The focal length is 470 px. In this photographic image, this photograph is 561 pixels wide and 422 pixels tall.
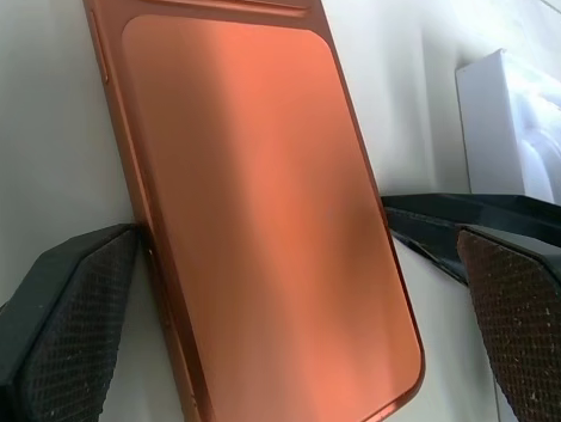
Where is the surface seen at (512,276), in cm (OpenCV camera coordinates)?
(4.0, 1.1, 8.3)

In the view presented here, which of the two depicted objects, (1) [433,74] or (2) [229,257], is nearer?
(2) [229,257]

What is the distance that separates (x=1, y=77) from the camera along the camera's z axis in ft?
0.290

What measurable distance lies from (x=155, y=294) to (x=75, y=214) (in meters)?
0.023

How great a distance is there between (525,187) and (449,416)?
8.4cm

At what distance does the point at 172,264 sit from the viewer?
86 mm

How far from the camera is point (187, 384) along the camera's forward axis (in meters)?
0.084

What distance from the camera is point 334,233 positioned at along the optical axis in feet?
0.374

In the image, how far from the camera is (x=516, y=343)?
0.082 meters

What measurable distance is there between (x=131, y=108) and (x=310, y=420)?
0.072 m

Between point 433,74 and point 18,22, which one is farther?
point 433,74

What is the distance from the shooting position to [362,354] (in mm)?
111

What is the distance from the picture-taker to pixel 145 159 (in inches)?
3.44

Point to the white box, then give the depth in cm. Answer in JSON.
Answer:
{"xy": [482, 115], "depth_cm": 18.5}

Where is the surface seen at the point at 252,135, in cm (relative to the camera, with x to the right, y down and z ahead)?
(-0.6, -1.7, 10.4)

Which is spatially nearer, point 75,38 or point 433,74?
point 75,38

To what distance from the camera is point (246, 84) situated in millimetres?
106
